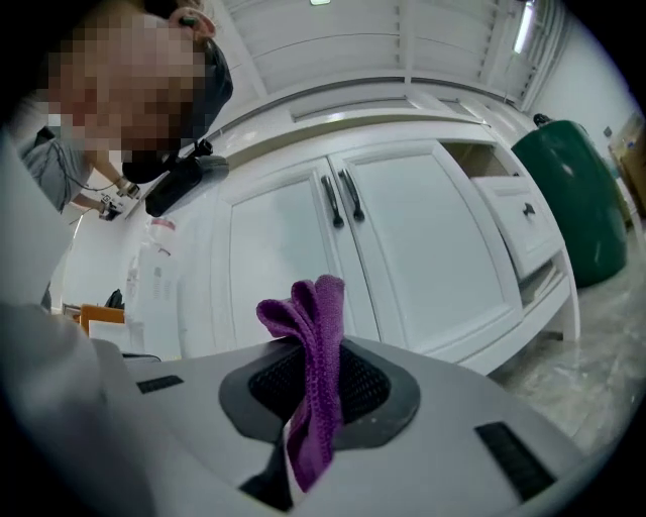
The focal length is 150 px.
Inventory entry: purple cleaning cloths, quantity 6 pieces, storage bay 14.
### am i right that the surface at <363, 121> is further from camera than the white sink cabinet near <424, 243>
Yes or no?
Yes.

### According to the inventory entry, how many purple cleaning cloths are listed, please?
6 pieces

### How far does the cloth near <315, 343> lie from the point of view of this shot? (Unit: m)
0.08 meters.

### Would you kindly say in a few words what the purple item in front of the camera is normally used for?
Wiping and cleaning surfaces

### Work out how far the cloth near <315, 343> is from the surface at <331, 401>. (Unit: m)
0.04 meters.

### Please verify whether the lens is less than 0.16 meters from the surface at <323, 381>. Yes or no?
Yes.

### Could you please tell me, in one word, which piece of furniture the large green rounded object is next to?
Cabinet

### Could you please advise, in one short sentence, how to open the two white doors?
Pull gently on the dark handles near the middle.

